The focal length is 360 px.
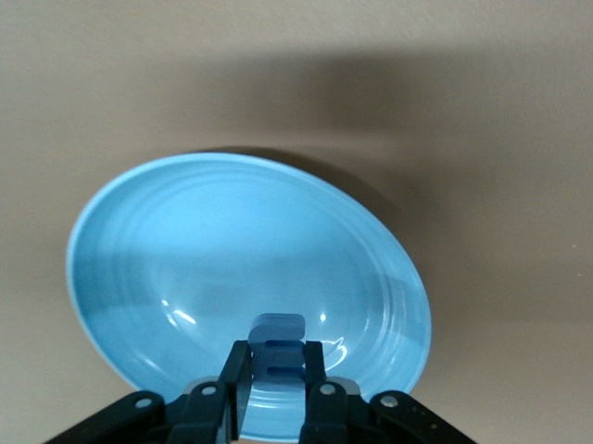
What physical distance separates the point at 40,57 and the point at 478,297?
24.9 cm

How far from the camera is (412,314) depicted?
17.7 centimetres

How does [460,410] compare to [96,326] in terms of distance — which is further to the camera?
[460,410]

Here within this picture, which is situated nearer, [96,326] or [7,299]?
[96,326]

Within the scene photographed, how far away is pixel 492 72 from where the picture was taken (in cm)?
14.4

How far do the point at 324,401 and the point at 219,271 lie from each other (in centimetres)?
11.1

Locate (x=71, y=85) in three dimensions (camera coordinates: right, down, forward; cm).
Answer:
(-10.9, -6.8, 17.1)

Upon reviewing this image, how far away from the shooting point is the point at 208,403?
0.110 meters

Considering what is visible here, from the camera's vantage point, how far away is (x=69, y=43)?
0.162 metres

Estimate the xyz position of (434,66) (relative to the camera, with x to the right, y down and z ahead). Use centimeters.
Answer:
(5.5, -6.6, 14.6)

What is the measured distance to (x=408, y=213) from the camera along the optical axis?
17.6 cm

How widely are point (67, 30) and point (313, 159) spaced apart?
4.90 inches

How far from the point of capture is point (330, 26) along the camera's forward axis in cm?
14.4

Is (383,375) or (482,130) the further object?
(383,375)

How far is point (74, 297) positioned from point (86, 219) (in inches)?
2.13

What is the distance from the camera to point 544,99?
0.477 feet

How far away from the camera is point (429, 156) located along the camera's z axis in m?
0.163

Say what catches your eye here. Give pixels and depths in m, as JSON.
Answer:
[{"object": "blue plate", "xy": [140, 240], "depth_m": 0.195}]
